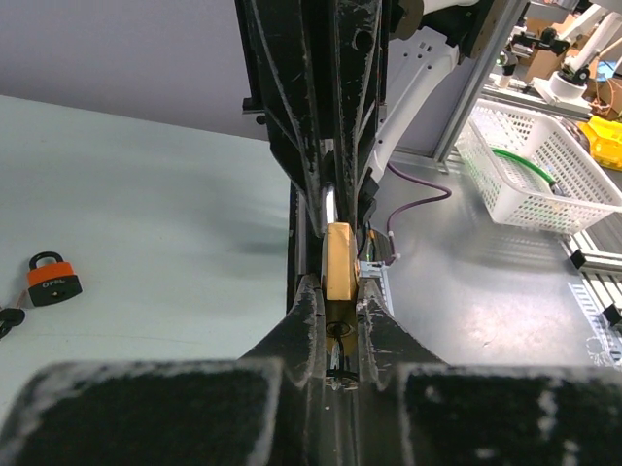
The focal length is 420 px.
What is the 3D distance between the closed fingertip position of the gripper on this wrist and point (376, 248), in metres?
0.499

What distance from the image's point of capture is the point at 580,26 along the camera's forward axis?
108.2cm

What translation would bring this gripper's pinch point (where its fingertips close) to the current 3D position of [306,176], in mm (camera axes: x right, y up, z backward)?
(-14, 43, -27)

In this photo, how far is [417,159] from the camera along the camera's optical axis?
85.6 cm

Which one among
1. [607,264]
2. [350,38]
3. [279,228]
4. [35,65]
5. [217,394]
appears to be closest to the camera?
[217,394]

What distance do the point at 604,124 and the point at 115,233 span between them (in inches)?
139.33

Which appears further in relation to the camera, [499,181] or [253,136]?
[253,136]

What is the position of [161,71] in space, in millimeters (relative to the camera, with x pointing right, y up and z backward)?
(-258, 283, -755)

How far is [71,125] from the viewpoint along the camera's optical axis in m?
0.710

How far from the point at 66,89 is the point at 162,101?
0.161m

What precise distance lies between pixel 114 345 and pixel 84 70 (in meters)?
0.525

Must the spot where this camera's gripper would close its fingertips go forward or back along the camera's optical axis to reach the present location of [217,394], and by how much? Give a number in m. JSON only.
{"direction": "back", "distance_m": 0.116}

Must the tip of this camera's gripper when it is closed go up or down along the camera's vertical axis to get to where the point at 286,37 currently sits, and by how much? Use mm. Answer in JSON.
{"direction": "up", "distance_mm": 98}

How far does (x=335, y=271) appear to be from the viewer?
0.418 ft

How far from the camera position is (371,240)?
641 mm

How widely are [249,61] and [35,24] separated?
0.691 meters

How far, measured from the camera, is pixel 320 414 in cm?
5.0

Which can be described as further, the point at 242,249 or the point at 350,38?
the point at 242,249

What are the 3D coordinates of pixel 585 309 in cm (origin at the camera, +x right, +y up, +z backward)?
(44.6, -12.4, -63.6)

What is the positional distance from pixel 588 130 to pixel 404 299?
308.2cm

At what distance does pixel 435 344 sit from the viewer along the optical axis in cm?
53.6

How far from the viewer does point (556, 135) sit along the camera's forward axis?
2.900 ft

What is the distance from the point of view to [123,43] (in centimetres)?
72.3

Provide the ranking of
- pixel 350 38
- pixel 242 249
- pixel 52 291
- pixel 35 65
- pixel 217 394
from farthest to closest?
pixel 35 65 → pixel 242 249 → pixel 52 291 → pixel 350 38 → pixel 217 394

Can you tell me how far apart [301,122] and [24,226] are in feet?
1.696

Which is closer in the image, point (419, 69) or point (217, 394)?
point (217, 394)

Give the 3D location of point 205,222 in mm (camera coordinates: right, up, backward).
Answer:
(-149, 15, -617)
